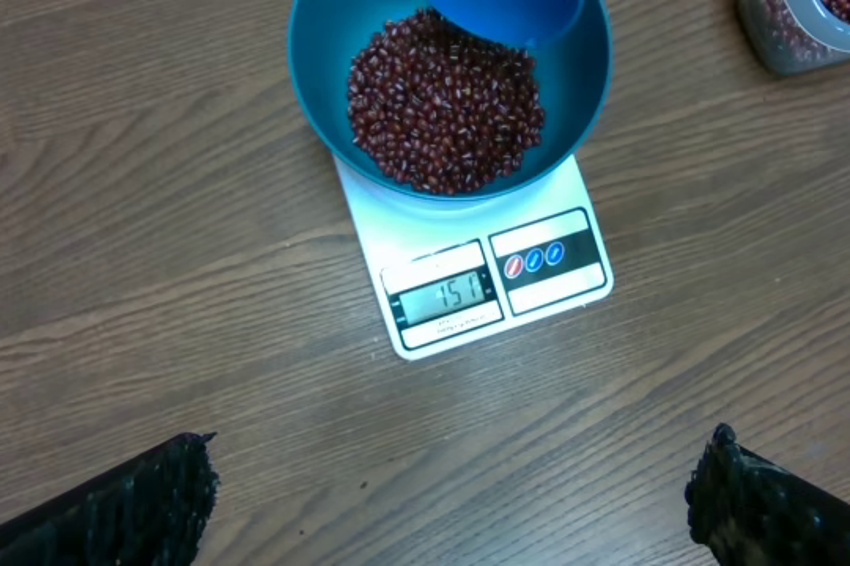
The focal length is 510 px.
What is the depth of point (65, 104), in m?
0.35
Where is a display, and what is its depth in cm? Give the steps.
Pixel: (452, 293)
Endpoints: (403, 310), (481, 285)
Apparent size = √((481 - 403)² + (310 - 285)²) = 82 px
True size ≈ 5.3 cm
Depth = focal length × true size / apparent size = 510 × 5.3 / 82 = 33.0 cm
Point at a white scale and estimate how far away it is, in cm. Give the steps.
Pixel: (487, 264)
Endpoints: (367, 262), (587, 195)
Apparent size = √((587 - 367)² + (262 - 195)²) = 230 px
True size ≈ 15.2 cm
Depth = focal length × true size / apparent size = 510 × 15.2 / 230 = 33.7 cm
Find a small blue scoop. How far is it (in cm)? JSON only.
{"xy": [515, 22], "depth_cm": 28.4}
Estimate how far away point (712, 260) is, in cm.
36.5
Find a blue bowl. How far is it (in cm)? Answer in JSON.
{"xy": [332, 24], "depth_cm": 29.1}
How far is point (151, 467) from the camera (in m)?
0.08
